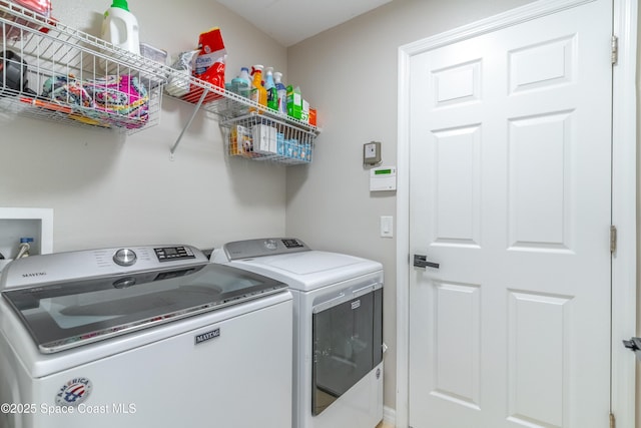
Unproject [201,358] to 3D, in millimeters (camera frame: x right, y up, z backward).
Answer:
(-359, -437, -922)

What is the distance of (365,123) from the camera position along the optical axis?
200 centimetres

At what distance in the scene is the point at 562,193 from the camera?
4.64 feet

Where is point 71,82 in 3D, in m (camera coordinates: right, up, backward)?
(-0.90, 0.47, -1.10)

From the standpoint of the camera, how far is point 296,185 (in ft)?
7.65

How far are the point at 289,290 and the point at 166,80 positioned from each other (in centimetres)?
107

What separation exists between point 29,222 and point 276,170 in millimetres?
1414

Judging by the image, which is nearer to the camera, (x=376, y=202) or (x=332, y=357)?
(x=332, y=357)

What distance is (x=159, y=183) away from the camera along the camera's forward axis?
161cm

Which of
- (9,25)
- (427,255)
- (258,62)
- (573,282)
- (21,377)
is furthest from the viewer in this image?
(258,62)

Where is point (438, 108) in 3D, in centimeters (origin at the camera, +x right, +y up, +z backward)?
(67, 60, -174)

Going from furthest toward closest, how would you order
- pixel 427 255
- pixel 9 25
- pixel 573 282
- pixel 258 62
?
1. pixel 258 62
2. pixel 427 255
3. pixel 573 282
4. pixel 9 25

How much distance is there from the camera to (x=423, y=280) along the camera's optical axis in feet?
5.84

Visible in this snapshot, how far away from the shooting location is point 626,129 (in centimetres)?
128

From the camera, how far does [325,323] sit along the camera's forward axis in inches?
54.6

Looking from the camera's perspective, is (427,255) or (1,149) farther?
(427,255)

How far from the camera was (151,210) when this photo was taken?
5.17 feet

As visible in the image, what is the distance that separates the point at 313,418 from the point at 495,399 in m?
0.95

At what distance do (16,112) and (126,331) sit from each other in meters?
1.04

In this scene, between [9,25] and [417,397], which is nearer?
[9,25]

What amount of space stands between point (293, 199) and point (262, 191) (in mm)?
265

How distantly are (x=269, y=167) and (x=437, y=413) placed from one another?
1866 millimetres

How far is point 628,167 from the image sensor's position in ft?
4.17
